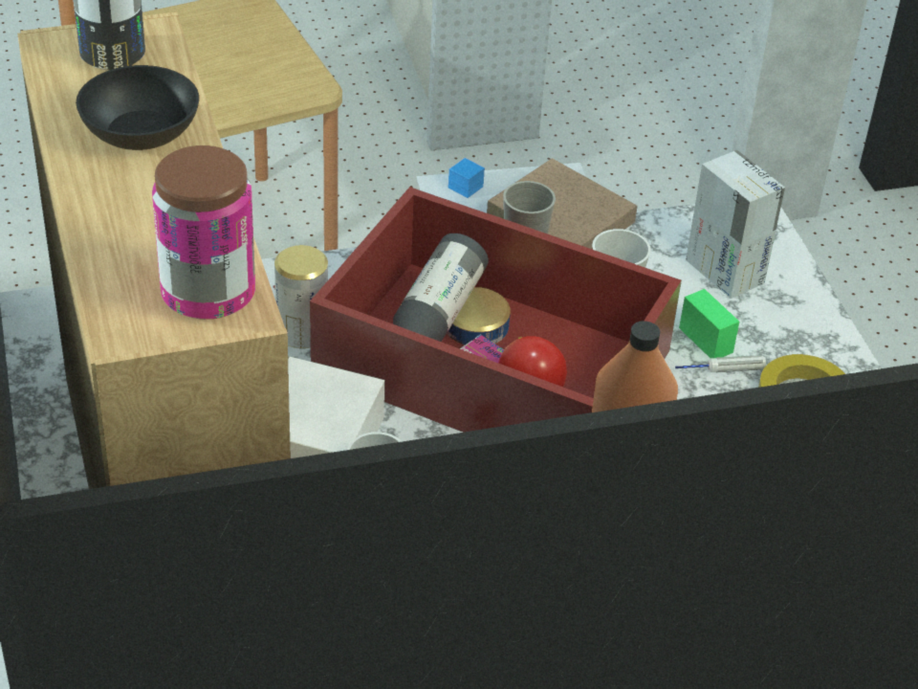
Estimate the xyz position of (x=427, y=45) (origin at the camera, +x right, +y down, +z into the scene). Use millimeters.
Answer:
(-70, -673, 4020)

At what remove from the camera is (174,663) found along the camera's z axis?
1676 millimetres

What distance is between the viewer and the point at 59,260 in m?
1.777

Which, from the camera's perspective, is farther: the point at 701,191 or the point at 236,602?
the point at 701,191

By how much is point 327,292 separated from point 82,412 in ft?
1.326

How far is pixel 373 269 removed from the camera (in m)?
2.268

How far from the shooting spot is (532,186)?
2.353m

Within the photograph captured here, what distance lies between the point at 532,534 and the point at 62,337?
0.682m

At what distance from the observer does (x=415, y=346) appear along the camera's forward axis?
2.110 metres

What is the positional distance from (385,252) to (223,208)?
821 millimetres

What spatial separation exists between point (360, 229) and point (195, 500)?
2241 mm

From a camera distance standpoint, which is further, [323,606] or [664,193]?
[664,193]

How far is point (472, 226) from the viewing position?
7.533 ft

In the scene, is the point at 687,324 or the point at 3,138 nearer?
the point at 687,324

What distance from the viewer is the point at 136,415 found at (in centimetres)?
155.1

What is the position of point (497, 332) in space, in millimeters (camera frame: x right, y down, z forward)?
(49, -15, 2262)

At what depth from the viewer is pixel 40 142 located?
5.728ft
